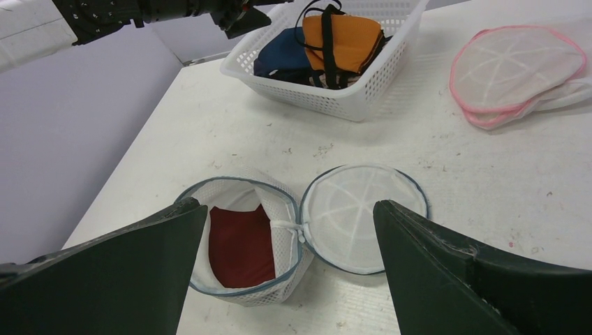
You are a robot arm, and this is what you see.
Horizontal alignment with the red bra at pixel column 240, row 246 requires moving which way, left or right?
Left.
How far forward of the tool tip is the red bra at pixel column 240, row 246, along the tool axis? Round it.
About 10 cm.
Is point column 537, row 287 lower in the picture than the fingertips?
Yes.
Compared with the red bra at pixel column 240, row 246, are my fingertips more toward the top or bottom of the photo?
Top.
